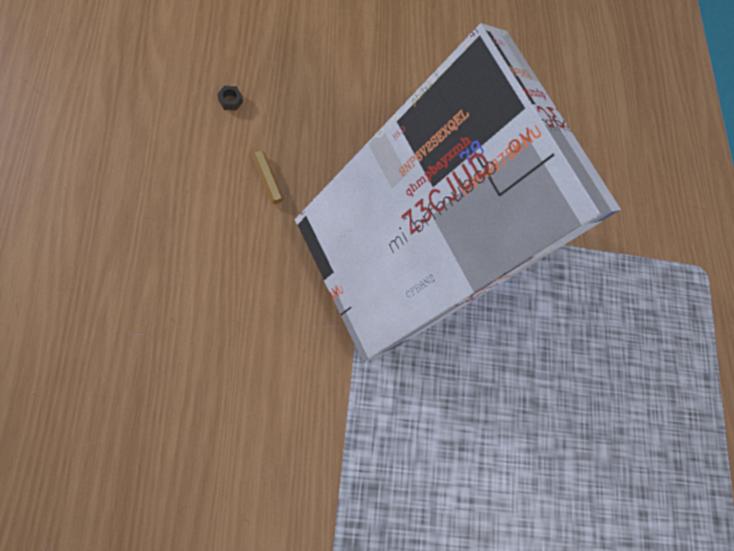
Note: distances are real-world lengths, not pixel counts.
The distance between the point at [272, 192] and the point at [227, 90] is 7 centimetres.
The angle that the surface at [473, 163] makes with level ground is 58 degrees.
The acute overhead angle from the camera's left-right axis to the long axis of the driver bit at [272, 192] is 67 degrees.
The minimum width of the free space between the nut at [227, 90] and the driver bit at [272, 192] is 3 centimetres.
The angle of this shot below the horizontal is 70 degrees.
